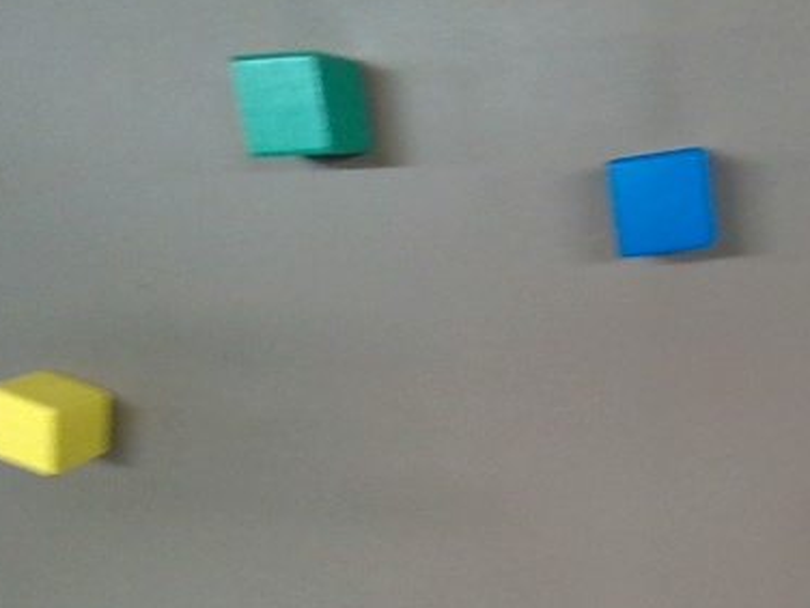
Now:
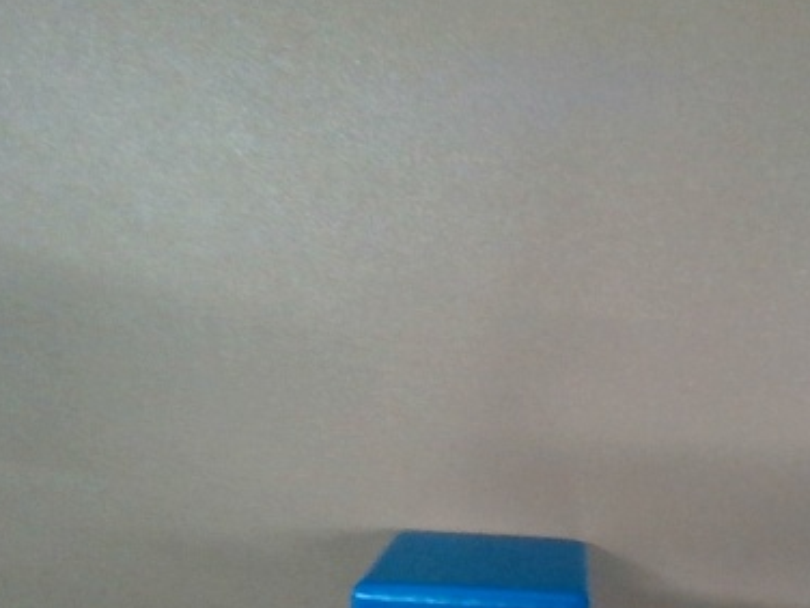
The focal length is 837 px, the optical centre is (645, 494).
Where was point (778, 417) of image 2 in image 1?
[789, 59]
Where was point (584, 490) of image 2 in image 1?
[702, 121]
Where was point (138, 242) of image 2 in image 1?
[491, 49]
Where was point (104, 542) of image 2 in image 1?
[499, 195]
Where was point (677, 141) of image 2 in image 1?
out of view
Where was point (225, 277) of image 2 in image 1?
[527, 56]
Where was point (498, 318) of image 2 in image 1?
[647, 43]
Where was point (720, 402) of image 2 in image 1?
[758, 59]
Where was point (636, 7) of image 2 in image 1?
out of view
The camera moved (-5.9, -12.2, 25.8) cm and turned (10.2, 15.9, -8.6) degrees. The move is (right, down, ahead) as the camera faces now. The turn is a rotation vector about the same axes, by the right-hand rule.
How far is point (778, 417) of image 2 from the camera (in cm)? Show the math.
In image 1: (789, 59)
Lens distortion: small
Corrected for the turn = (789, 59) rotated by (-10.2, -15.9, 8.6) degrees = (601, 247)
Shift in x = 601 - 778 = -177 px
Pixels from centre = 601 - 645 = -44 px
Depth = (focal length × move right - pixels from centre × move ahead) / shift = (837 × (-5.9) - (-44) × 25.8) / (-177) = (-4938.3 - (-1135.2)) / (-177) = -3803.1 / (-177) = 21.5 cm
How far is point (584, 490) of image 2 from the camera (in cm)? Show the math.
In image 1: (702, 121)
Lens distortion: small
Corrected for the turn = (702, 121) rotated by (-10.2, -15.9, 8.6) degrees = (513, 280)
Shift in y = 280 - 490 = -210 px
Pixels from centre = 280 - 494 = -214 px
Depth = (focal length × move down - pixels from centre × move ahead) / shift = (837 × (-12.2) - (-214) × 25.8) / (-210) = (-10211.4 - (-5521.2)) / (-210) = -4690.2 / (-210) = 22.3 cm
